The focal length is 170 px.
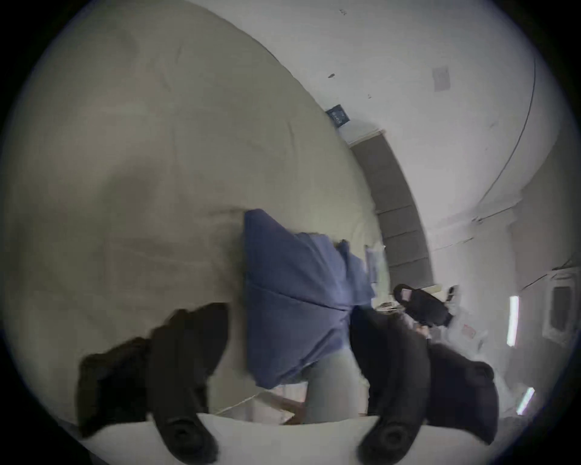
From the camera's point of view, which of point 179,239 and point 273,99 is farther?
point 273,99

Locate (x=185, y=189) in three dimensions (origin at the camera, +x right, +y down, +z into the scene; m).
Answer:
(-0.095, -0.040, 0.134)

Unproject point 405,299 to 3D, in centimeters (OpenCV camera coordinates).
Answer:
(20.4, 11.7, 24.6)

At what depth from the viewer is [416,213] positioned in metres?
0.830

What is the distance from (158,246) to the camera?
0.347 ft

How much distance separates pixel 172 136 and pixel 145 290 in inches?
5.57

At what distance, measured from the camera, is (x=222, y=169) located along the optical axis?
6.84 inches

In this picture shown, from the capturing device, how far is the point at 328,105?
3.067 feet

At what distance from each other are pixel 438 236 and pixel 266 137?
552.5 cm

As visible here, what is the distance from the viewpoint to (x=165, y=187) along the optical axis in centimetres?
11.7

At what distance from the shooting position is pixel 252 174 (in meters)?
0.213

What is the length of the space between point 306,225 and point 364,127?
1.272 meters

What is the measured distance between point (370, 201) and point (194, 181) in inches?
39.28

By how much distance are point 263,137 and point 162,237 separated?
8.78 inches

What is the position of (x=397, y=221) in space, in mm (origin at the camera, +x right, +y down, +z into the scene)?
(628, -70, 890)

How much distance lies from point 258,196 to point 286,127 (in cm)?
23.1

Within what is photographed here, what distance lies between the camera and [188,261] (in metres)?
0.125

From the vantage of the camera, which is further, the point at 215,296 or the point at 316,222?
the point at 316,222

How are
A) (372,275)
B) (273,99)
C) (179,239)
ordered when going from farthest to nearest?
(372,275)
(273,99)
(179,239)

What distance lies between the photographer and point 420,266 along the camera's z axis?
76.2 cm

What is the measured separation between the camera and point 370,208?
0.906m

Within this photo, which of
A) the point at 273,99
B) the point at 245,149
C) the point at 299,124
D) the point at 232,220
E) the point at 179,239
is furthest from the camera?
the point at 299,124

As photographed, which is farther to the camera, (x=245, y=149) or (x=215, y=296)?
(x=245, y=149)
